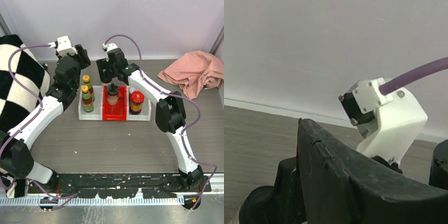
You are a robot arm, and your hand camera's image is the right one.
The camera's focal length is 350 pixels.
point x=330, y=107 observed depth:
65.9 centimetres
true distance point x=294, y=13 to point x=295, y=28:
2.6 centimetres
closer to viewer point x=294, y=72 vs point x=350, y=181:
Point x=350, y=181
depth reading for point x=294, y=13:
48.2 centimetres
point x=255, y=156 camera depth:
54.0 centimetres
